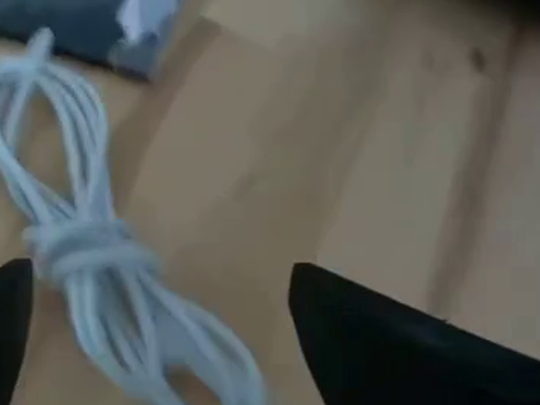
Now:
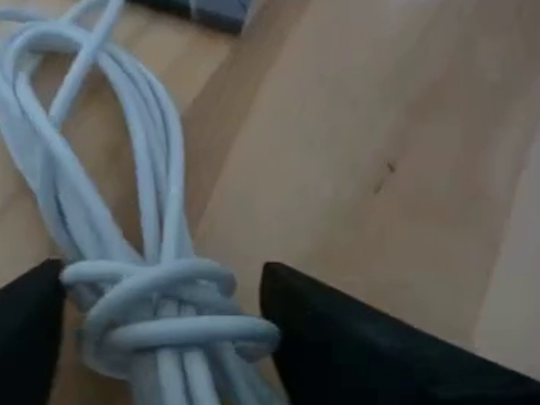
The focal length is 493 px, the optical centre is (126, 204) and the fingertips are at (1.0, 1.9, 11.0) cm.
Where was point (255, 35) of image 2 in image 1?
[160, 82]
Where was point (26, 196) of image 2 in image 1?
out of view
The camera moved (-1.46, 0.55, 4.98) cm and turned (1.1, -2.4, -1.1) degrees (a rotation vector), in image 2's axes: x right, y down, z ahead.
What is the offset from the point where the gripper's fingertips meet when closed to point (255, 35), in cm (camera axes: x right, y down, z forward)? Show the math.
Same point in image 1: (160, 82)
Lens distortion: small
Without the rotation = (160, 82) rotated by (-1.1, 2.4, 1.1) degrees = (183, 92)
Parallax in x = 183 - 255 = -72 px
Pixels from centre = 183 - 126 = 57 px
Depth = (focal length × move right - pixels from centre × move ahead) / parallax = (493 × (-1.46) - 57 × 4.98) / (-72) = (-719.78 - 283.86) / (-72) = -1003.64 / (-72) = 13.9 cm
Right of the camera = (x - centre x) × depth / focal length = (255 - 126) × 13.9 / 493 = 3.6 cm
Down from the camera = (y - centre y) × depth / focal length = (35 - 204) × 13.9 / 493 = -4.8 cm
Offset = (right, down, depth) - fingertips = (3.6, -4.8, 13.9) - (1.0, 1.9, 11.0) = (2.6, -6.7, 2.9) cm
Between the fingers? no
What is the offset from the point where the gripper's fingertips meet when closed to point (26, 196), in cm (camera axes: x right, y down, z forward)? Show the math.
Same point in image 1: out of view, so can't triangulate
Depth by eye ≈ 11.2 cm
Right of the camera = (x - centre x) × depth / focal length = (26 - 126) × 11.2 / 493 = -2.3 cm
Down from the camera = (y - centre y) × depth / focal length = (196 - 204) × 11.2 / 493 = -0.2 cm
Offset = (right, down, depth) - fingertips = (-2.3, -0.2, 11.2) - (1.0, 1.9, 11.0) = (-3.3, -2.1, 0.2) cm
Between the fingers? no
